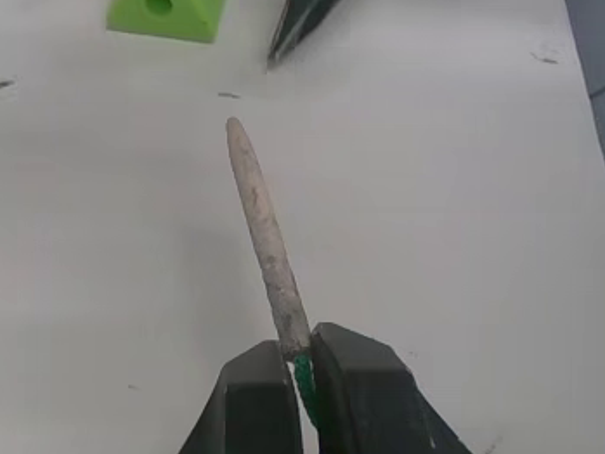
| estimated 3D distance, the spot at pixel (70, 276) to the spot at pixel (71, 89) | 6.1 cm |
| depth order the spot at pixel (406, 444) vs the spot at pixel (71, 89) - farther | the spot at pixel (71, 89) |
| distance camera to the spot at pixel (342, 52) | 20.5 cm |
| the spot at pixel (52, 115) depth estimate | 17.6 cm |
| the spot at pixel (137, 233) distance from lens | 15.5 cm |
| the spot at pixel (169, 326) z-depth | 14.1 cm |
